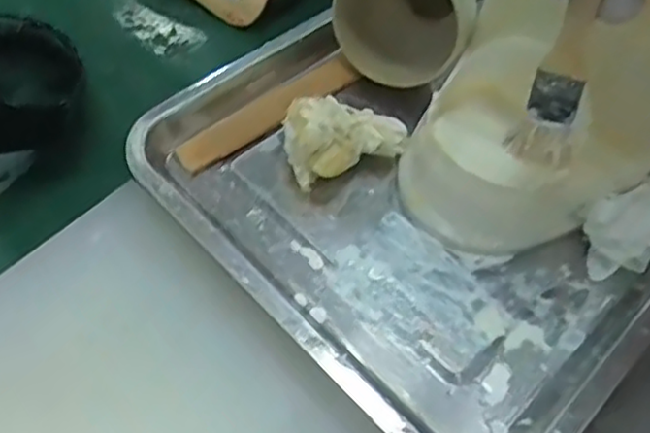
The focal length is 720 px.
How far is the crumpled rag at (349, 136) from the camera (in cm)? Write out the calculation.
Endpoints: (283, 143), (406, 143)
Real span ≈ 7.7 cm
Apparent span = 406 - 283 = 123 px
Distance from the camera = focal length · real span / apparent span = 720 · 7.7 / 123 = 45.1 cm
